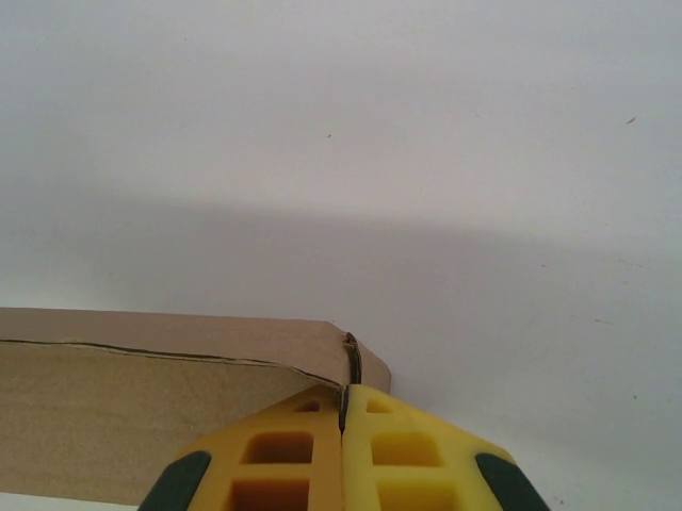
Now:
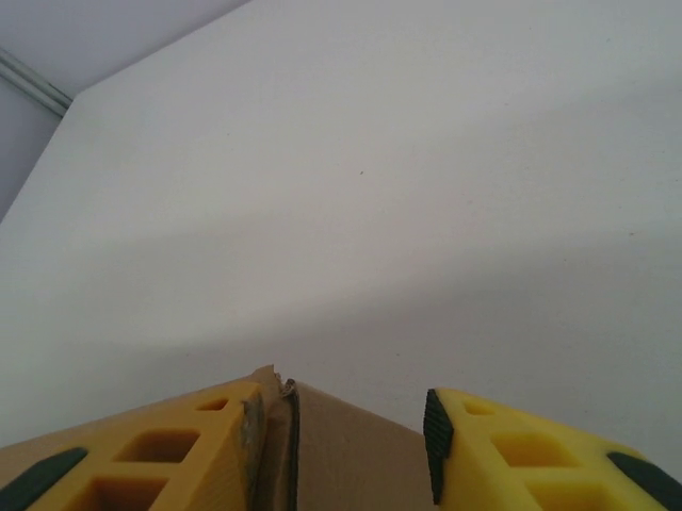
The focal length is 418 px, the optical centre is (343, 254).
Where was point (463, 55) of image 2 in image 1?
[449, 53]
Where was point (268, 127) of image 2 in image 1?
[234, 51]
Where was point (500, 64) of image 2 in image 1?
[480, 76]
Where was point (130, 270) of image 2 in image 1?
[43, 165]
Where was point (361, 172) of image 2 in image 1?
[328, 138]
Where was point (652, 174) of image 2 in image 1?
[572, 223]
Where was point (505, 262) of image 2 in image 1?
[442, 264]
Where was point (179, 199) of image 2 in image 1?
[115, 100]
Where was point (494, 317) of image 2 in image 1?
[423, 310]
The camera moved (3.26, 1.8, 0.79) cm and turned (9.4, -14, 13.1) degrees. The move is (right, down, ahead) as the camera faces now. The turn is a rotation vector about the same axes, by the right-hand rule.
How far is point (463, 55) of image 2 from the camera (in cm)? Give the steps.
Same point in image 1: (449, 53)
Lens distortion: small
Corrected for the turn = (449, 53) rotated by (-9.4, 14, -13.1) degrees = (511, 89)
Disparity in x = 511 - 463 = 48 px
Pixels from centre = 511 - 343 = 168 px
Depth = (focal length * move right - pixels from centre * move ahead) / disparity = (418 * 3.26 - 168 * 0.79) / 48 = (1362.68 - 132.72) / 48 = 1229.96 / 48 = 25.6 cm
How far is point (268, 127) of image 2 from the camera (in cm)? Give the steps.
Same point in image 1: (234, 51)
Lens distortion: small
Corrected for the turn = (234, 51) rotated by (-9.4, 14, -13.1) degrees = (310, 152)
Disparity in x = 310 - 268 = 42 px
Pixels from centre = 310 - 343 = -33 px
Depth = (focal length * move right - pixels from centre * move ahead) / disparity = (418 * 3.26 - (-33) * 0.79) / 42 = (1362.68 - (-26.07)) / 42 = 1388.75 / 42 = 33.1 cm
